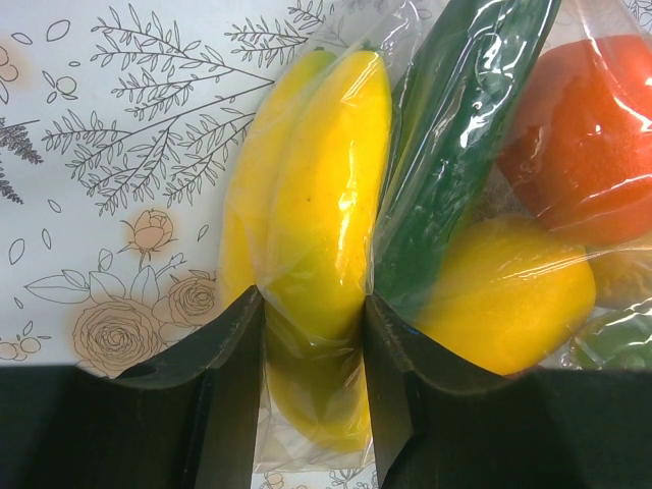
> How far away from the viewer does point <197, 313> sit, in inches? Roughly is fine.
8
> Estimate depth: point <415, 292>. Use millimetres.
159
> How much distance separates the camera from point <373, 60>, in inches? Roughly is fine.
5
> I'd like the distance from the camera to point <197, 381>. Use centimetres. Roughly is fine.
6
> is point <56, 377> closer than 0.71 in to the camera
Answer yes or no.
no
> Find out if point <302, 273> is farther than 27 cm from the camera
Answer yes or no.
no
